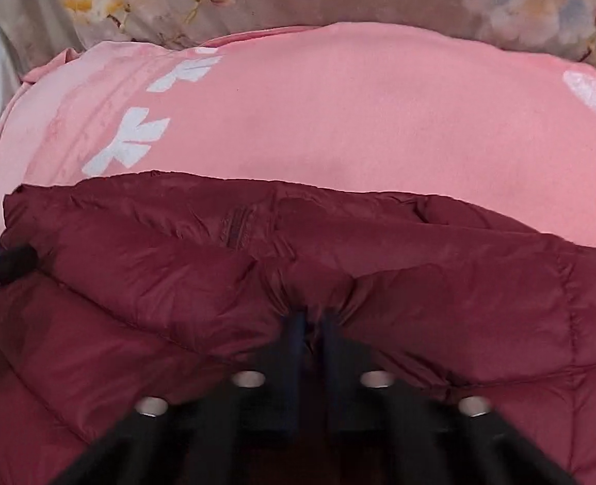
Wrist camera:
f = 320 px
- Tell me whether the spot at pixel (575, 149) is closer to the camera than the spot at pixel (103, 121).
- yes
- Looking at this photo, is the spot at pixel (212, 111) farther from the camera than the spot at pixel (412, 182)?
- yes
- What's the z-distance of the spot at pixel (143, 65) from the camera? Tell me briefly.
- It's 41.0 centimetres away.
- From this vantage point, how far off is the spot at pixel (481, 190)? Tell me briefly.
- Its depth is about 20.2 centimetres.
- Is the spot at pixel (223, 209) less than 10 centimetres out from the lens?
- no
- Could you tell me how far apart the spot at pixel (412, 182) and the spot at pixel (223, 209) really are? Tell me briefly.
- That's roughly 13.5 centimetres.
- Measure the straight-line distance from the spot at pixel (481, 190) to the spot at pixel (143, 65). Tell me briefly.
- Best guess: 50.2 centimetres.
